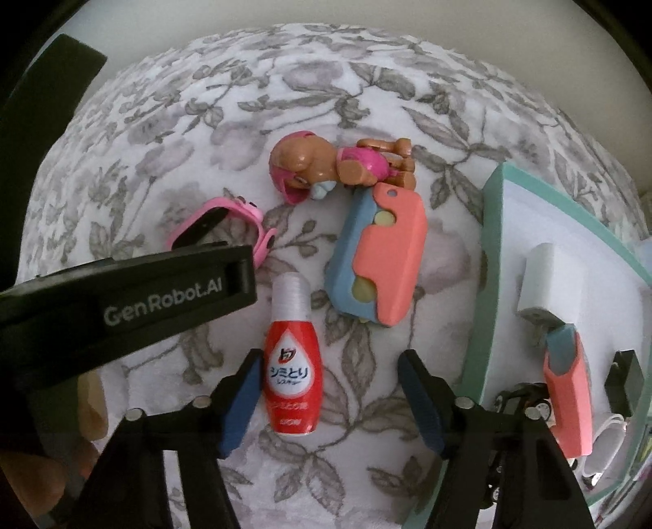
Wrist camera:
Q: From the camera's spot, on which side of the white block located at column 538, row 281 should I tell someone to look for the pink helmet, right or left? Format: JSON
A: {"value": "left"}
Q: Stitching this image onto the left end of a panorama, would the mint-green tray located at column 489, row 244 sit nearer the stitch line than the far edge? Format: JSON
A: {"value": "yes"}
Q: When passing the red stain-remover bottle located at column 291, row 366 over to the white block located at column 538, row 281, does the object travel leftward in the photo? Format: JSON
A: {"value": "no"}
